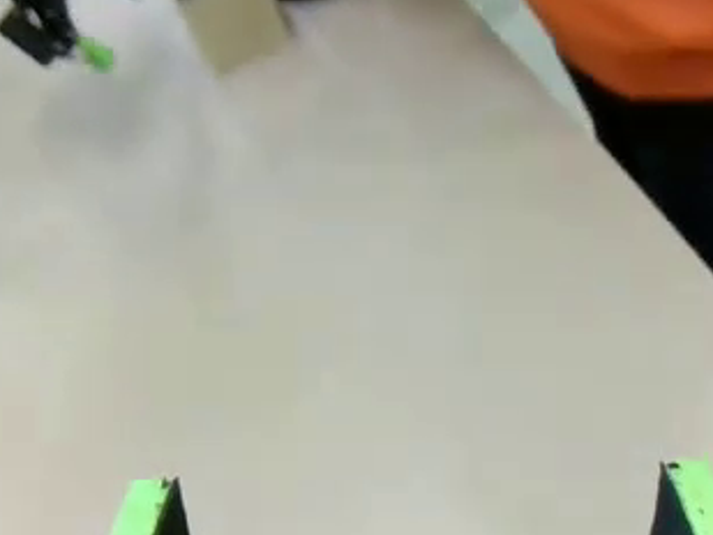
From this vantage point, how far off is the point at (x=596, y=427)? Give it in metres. 0.496 metres.
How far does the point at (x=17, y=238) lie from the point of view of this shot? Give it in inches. 28.7 inches.
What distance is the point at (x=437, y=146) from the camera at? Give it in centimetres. 66.5 centimetres.
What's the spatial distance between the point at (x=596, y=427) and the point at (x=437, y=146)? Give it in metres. 0.271 metres.
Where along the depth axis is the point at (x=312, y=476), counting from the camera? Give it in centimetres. 52.5 centimetres.
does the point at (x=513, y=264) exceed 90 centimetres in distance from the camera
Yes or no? No.
